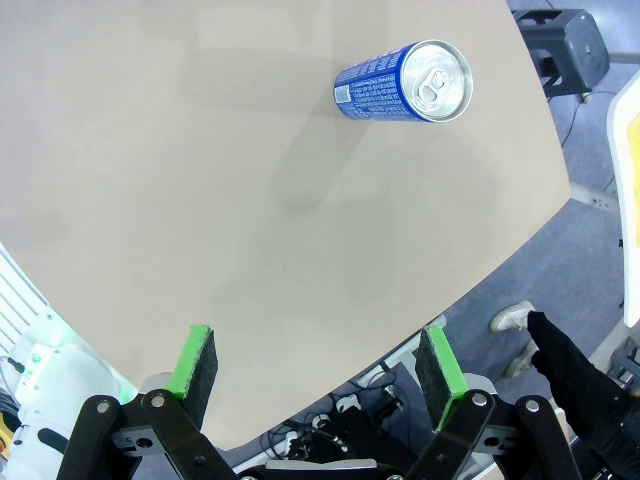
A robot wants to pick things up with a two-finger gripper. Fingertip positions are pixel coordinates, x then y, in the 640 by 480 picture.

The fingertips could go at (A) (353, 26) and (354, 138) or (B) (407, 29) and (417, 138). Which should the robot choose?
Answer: B

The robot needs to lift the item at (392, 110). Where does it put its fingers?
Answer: [[402, 33], [422, 135]]

